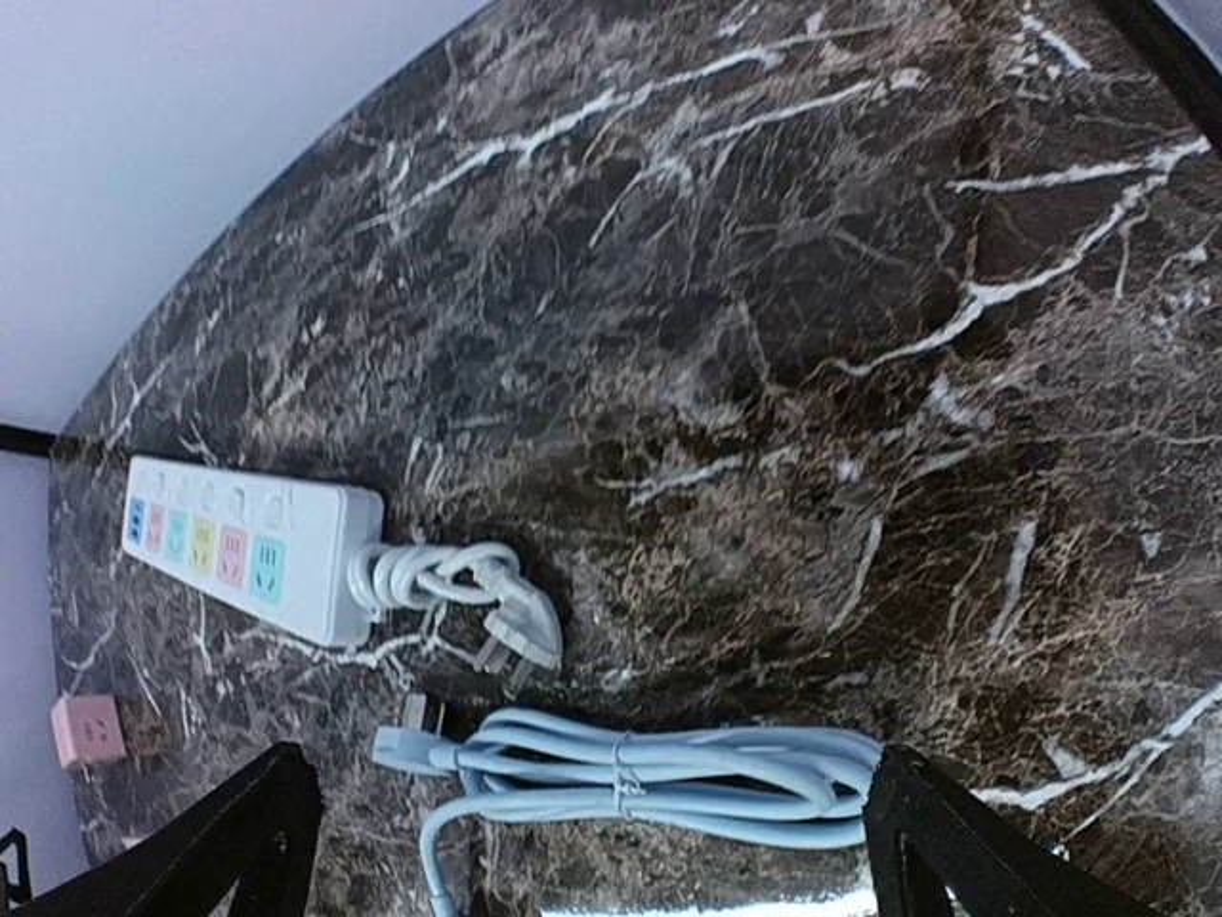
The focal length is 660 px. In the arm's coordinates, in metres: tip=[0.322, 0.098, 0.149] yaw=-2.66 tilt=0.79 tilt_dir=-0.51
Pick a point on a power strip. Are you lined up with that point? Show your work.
Power strip: at (264, 543)
Going straight down, the gripper lands at: (791, 675)
Error right in the picture ≈ -0.265 m
Error up in the picture ≈ 0.050 m
Picture right, in the arm's axes = (cos(yaw), sin(yaw)) = (cos(-2.66), sin(-2.66)) = (-0.886, -0.463)
Picture up, in the arm's axes = (-sin(yaw), cos(yaw)) = (0.463, -0.886)
Move = error right * picture right + error up * picture up = -0.265 * (-0.886, -0.463) + 0.050 * (0.463, -0.886) = (0.258, 0.078) m
Goal = tip + move = (0.322, 0.098) + (0.258, 0.078) = (0.580, 0.176) m
Distance to move = sqrt(0.258^2 + 0.078^2) = 0.270 m
Lined up (within 0.02 m)? 0.270 >= 0.02, so no
